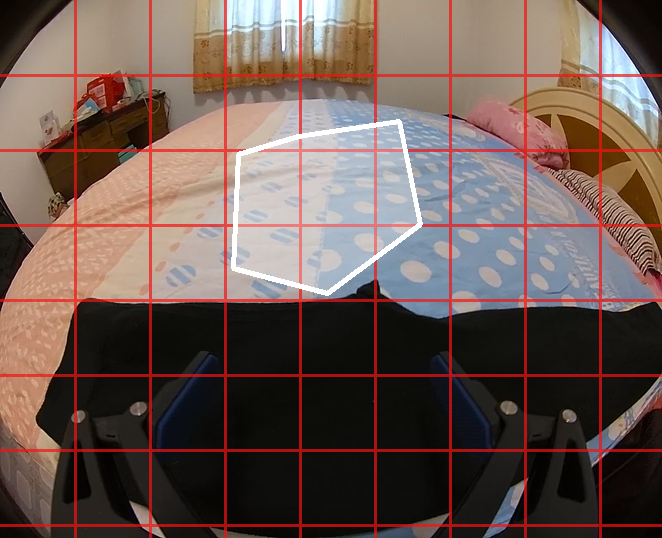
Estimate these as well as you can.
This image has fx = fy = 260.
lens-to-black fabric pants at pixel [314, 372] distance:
15.1 centimeters
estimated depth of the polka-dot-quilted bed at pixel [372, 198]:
32.1 centimeters
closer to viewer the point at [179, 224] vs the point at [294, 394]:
The point at [294, 394]
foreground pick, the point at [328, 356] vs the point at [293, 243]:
The point at [328, 356]
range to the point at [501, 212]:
33.5 centimeters
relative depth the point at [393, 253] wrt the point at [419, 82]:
-130.8 centimeters
